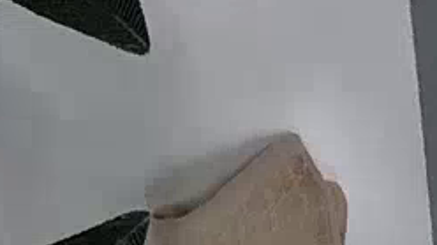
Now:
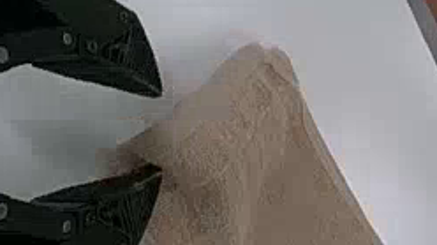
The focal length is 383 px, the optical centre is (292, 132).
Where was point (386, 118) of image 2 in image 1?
[346, 141]
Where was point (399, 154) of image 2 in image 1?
[347, 175]
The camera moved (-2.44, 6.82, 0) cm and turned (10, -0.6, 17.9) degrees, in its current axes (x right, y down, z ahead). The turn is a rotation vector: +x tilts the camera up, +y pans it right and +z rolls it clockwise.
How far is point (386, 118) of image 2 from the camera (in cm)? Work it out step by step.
Same point in image 1: (346, 141)
Lens distortion: small
With the camera's turn undone = (346, 141) rotated by (-10, 0.6, -17.9) degrees = (362, 190)
Shift in y = 190 - 118 = 72 px
Pixels from centre = 190 - 132 = 58 px
Depth = (focal length * move down - pixels from centre * move ahead) / shift = (383 * 6.82 - 58 * 0) / 72 = (2612.06 - 0) / 72 = 2612.06 / 72 = 36.3 cm
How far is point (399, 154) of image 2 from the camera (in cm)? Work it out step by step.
Same point in image 1: (347, 175)
Lens distortion: small
With the camera's turn undone = (347, 175) rotated by (-10, 0.6, -17.9) degrees = (374, 223)
Shift in y = 223 - 154 = 69 px
Pixels from centre = 223 - 132 = 91 px
Depth = (focal length * move down - pixels from centre * move ahead) / shift = (383 * 6.82 - 91 * 0) / 69 = (2612.06 - 0) / 69 = 2612.06 / 69 = 37.9 cm
